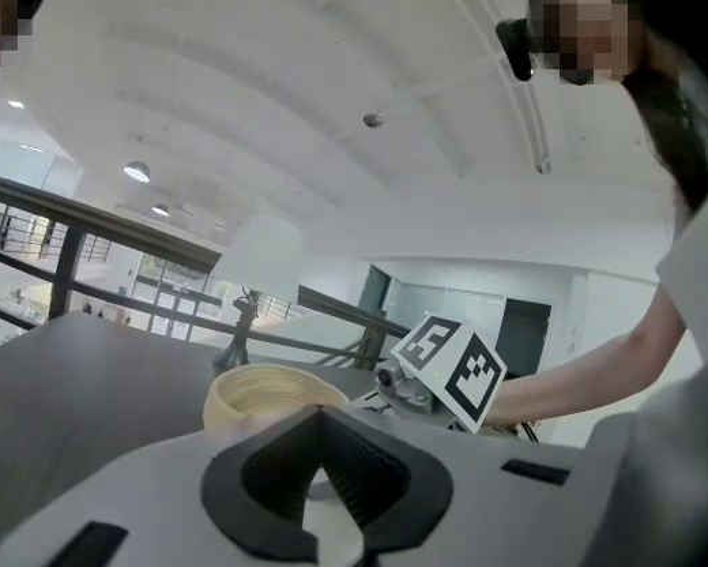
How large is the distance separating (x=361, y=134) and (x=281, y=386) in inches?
127.06

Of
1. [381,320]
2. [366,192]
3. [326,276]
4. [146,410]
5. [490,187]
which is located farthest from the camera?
[326,276]

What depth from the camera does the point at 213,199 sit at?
4.256 meters

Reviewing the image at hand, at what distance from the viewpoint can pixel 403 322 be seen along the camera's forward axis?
444.0 cm

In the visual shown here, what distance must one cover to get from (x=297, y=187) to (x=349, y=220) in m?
1.223

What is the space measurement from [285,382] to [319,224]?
4550 millimetres

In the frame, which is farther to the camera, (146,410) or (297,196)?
(297,196)

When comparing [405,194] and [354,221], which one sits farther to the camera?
[354,221]

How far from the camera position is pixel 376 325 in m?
1.090

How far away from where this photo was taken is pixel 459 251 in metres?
2.441

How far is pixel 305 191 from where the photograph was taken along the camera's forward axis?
3.933m

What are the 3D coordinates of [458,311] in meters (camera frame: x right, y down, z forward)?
(2.025, 0.506, 3.839)

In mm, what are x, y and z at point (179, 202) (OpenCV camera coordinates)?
(-4213, -2160, 3888)

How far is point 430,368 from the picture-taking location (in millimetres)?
149

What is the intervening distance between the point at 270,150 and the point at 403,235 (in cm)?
260.6

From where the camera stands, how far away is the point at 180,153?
2.860 meters

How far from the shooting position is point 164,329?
3.538m

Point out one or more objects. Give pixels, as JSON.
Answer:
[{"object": "packet", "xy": [335, 536]}]
